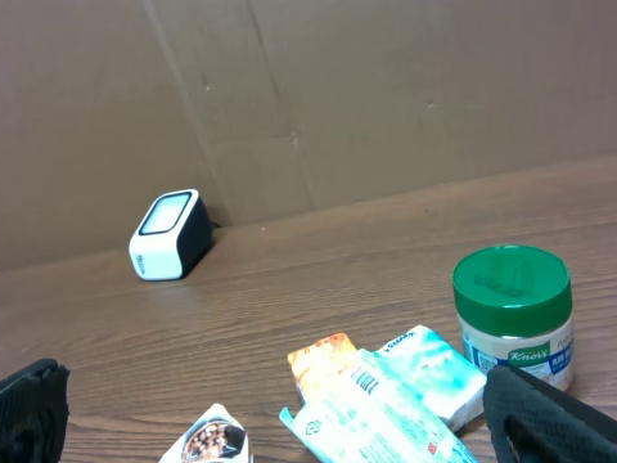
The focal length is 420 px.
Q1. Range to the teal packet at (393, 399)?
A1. 10.2 inches

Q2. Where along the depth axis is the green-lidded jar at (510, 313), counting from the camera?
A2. 9.5 inches

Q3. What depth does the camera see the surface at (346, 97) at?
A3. 22.5 inches

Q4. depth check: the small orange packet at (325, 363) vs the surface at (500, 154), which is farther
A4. the surface at (500, 154)

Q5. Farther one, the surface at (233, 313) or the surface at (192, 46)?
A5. the surface at (192, 46)

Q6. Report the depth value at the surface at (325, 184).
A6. 25.2 inches

